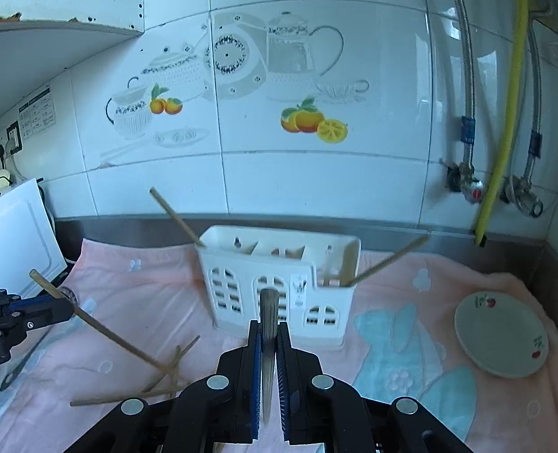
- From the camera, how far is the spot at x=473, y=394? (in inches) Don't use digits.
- Nine inches
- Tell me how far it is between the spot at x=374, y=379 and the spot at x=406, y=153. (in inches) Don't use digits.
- Thirteen inches
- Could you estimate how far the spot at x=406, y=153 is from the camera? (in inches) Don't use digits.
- Fifteen inches
